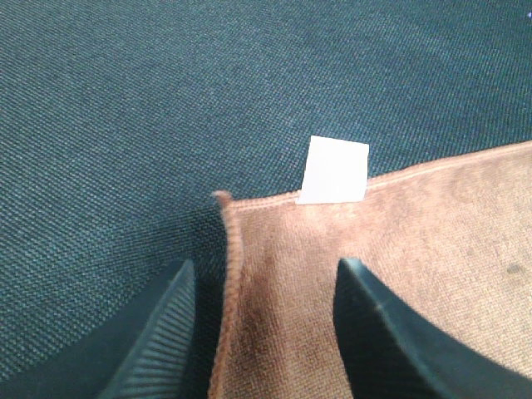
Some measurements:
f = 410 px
Next target the tag: what gripper-frame move gets the fingertips there?

0.033m to the right, 0.011m up, 0.073m forward

